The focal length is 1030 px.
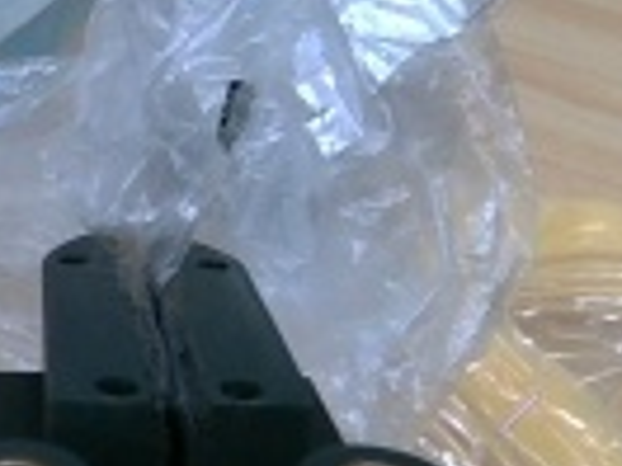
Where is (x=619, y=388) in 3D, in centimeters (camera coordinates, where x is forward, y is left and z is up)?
(24.1, -6.4, -3.4)

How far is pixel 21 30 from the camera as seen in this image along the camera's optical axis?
186mm

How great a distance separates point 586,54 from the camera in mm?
334

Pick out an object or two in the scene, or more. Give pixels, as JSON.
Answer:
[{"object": "crumpled clear plastic wrapper", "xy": [327, 77]}]

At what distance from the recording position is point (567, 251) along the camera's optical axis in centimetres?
26.0

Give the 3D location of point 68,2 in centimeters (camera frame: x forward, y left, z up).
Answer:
(19.4, 4.6, 4.4)

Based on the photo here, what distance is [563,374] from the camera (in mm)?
232

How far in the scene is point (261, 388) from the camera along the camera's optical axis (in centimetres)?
8.3

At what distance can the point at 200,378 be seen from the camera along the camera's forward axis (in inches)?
3.32

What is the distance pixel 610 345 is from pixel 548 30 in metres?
0.130

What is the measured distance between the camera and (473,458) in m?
0.218

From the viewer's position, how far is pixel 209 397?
0.263 ft
